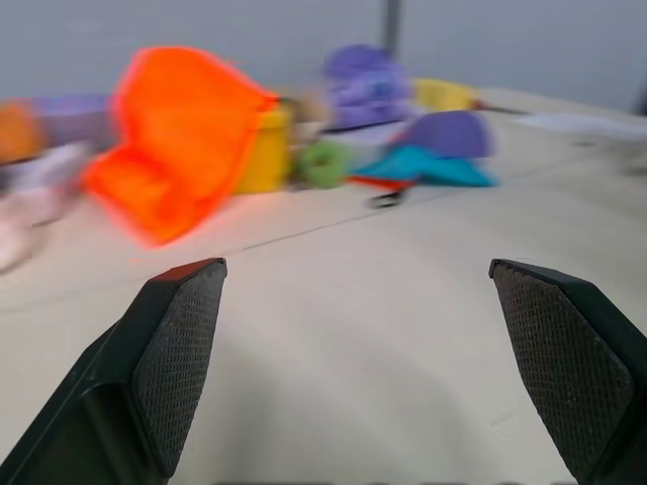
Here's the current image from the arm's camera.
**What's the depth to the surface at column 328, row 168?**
38.6 cm

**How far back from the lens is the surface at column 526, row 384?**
8.6 cm

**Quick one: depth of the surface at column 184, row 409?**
7.3 cm

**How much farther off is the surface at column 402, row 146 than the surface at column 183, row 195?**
8.4 cm

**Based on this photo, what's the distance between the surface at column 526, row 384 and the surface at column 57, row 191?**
37.1 cm

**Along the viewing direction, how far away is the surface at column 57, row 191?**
33.3 cm

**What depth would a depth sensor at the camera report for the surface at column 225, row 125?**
33.3 cm

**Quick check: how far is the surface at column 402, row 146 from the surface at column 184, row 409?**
36.4 cm

